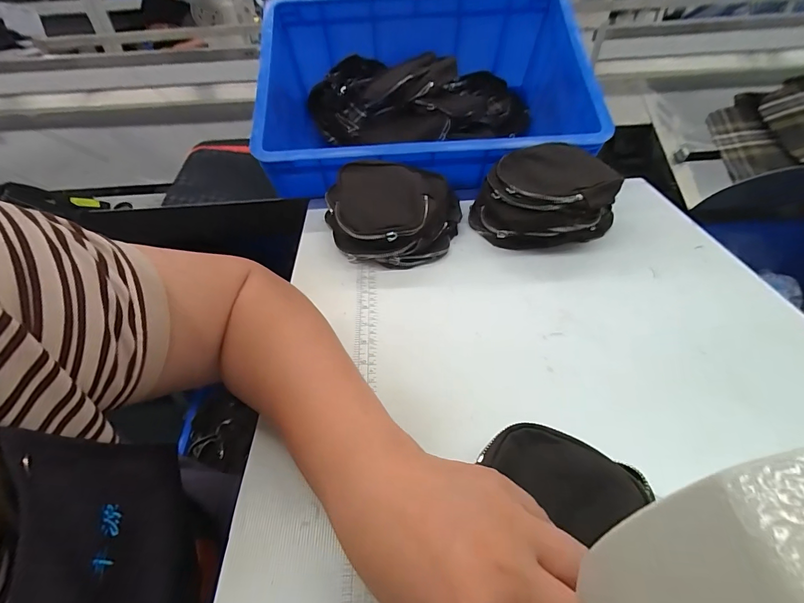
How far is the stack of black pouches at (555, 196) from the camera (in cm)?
49.7
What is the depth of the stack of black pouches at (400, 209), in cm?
50.0
